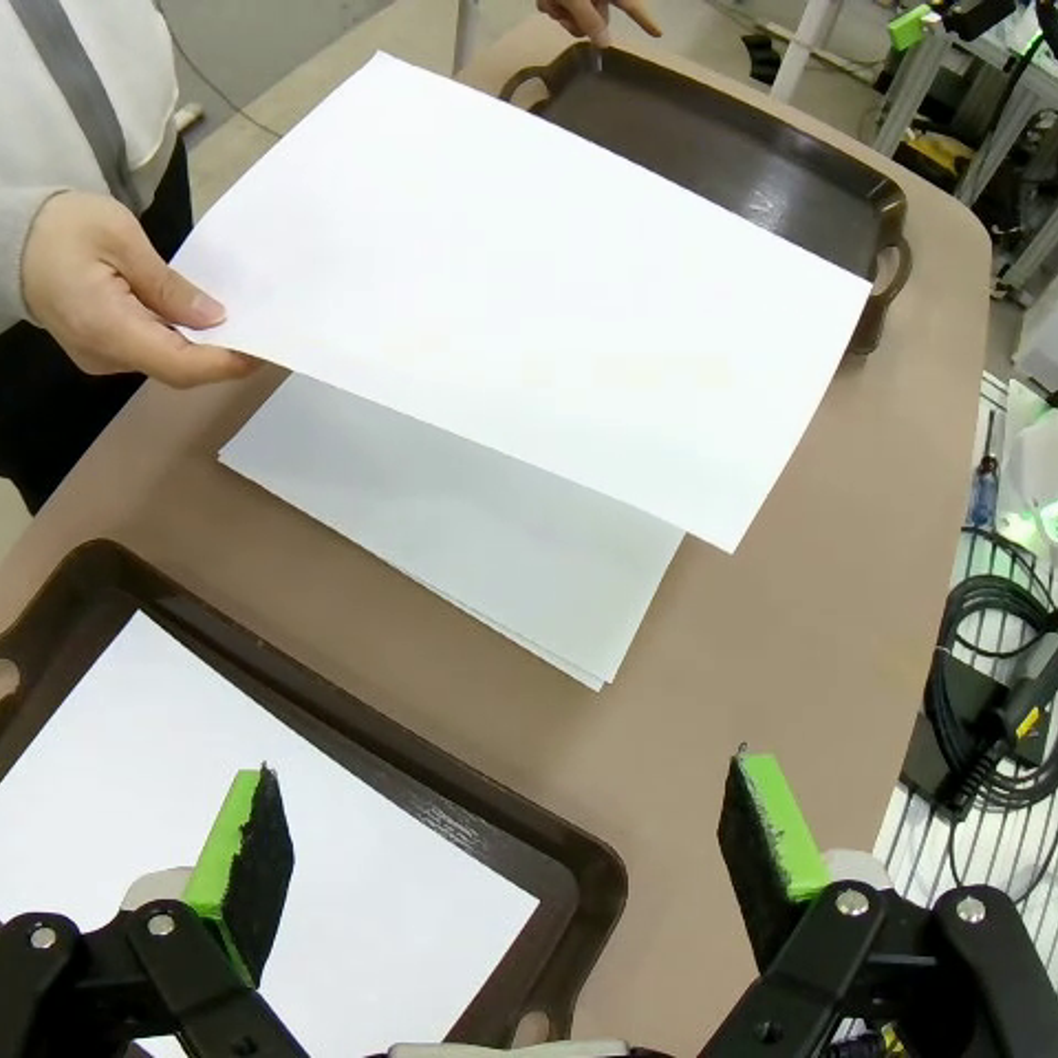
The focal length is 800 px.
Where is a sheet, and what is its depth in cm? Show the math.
Pixel: (556, 563)
Endpoints: (254, 416), (644, 612)
Apparent span = sqrt((644 - 254)^2 + (612 - 416)^2) = 436 px
Physical span ≈ 29.6 cm
Distance = focal length * physical span / apparent span = 800 * 29.6 / 436 = 54.3 cm
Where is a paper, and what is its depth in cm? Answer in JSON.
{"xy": [400, 924], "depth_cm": 40.6}
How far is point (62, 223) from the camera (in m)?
0.310
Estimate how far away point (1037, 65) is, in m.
1.380
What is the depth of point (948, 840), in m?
0.593
